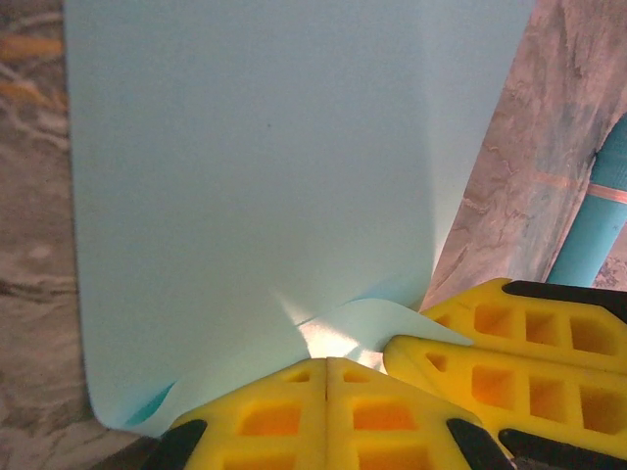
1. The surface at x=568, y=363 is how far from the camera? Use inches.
That's 3.7 inches.
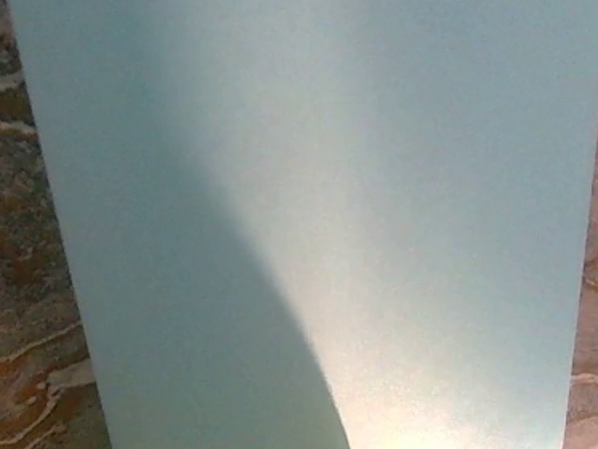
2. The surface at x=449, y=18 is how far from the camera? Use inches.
That's 3.3 inches.
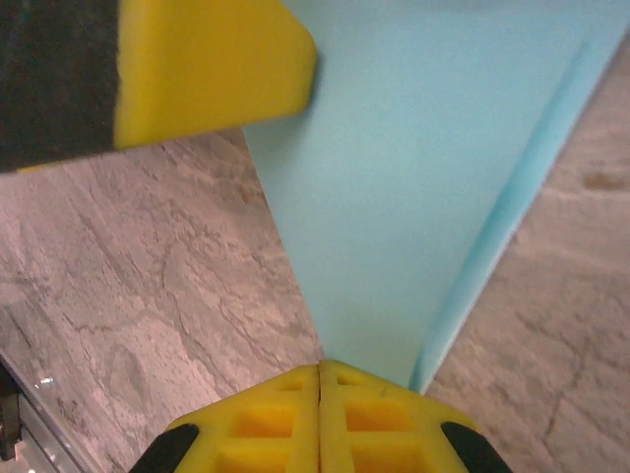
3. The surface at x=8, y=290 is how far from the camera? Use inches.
That's 9.1 inches.
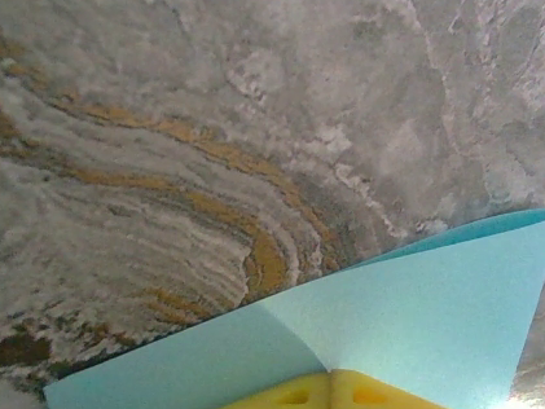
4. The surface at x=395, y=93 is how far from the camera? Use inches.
That's 2.9 inches.
